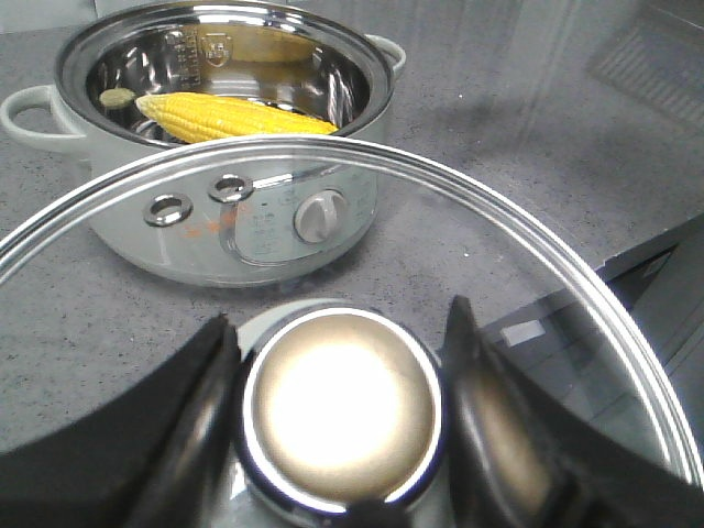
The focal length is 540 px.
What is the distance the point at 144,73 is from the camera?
1.520 feet

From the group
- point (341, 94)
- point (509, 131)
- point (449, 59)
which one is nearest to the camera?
point (341, 94)

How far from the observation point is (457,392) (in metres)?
0.106

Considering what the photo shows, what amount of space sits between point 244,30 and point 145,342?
288 mm

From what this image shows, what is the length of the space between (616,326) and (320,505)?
12.4 centimetres

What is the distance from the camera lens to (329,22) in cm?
47.7

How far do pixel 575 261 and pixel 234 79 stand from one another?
0.408m

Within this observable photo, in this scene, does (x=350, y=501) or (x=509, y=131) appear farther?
(x=509, y=131)

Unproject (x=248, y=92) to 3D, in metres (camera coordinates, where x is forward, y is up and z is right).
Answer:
(0.521, 0.141, -0.101)

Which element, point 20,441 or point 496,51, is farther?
point 496,51

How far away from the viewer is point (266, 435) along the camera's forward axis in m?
0.099

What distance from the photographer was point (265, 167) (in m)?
0.328

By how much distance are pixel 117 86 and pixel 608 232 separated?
45.4cm

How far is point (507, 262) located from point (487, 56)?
439 mm

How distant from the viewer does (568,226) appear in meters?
0.515

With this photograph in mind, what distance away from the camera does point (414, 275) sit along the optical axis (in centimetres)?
44.9

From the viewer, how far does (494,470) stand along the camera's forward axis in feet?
0.285

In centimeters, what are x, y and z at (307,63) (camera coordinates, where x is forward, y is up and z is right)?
(49.7, 16.2, -4.2)

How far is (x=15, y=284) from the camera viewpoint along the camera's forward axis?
1.322 feet

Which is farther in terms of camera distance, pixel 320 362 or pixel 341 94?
pixel 341 94

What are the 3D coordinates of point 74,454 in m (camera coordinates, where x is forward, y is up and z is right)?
(0.068, -0.027, -0.035)

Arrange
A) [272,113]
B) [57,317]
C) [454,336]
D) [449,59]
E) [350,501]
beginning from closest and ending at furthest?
1. [350,501]
2. [454,336]
3. [57,317]
4. [272,113]
5. [449,59]

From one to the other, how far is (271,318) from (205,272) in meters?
0.254
